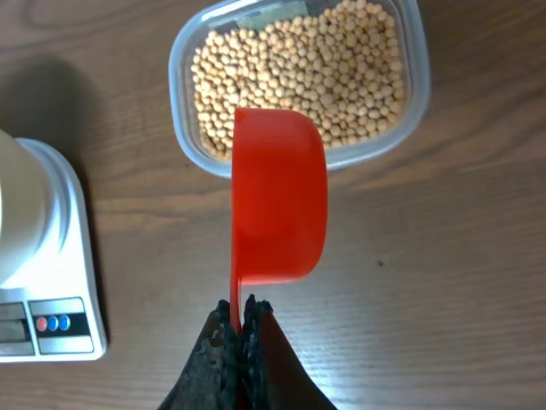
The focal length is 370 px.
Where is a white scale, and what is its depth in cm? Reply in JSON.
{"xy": [36, 318], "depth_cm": 35.7}
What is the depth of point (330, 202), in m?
0.289
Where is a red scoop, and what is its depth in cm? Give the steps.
Position in the image: (280, 164)
Endpoints: (232, 218), (326, 220)
Apparent size = √((326 − 232)² + (220 − 218)²) = 94 px
True size ≈ 2.6 cm
Depth = focal length × true size ÷ apparent size = 370 × 2.6 ÷ 94 = 10.2 cm
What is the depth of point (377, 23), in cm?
22.7
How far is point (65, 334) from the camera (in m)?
0.349
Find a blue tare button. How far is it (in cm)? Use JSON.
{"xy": [65, 322], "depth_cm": 34.8}
